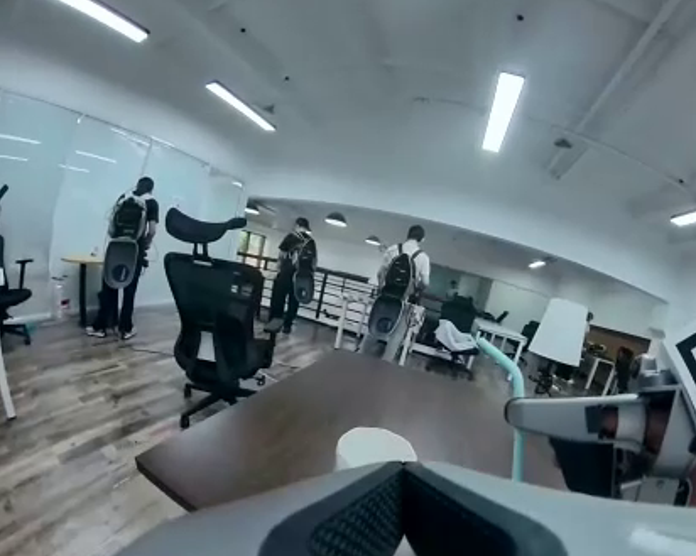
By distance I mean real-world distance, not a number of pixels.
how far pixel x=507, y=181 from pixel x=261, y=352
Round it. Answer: 3.8 m
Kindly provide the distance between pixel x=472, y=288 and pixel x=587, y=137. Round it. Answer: 3.2 m
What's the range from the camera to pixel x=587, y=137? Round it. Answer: 1.9 m
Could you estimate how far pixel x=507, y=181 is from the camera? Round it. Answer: 3.3 m
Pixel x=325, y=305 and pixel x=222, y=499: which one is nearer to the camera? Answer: pixel x=222, y=499
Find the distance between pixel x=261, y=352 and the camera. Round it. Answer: 1.4 m
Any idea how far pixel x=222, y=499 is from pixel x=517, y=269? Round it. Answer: 5.3 m
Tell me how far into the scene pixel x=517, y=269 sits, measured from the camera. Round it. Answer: 4.3 m
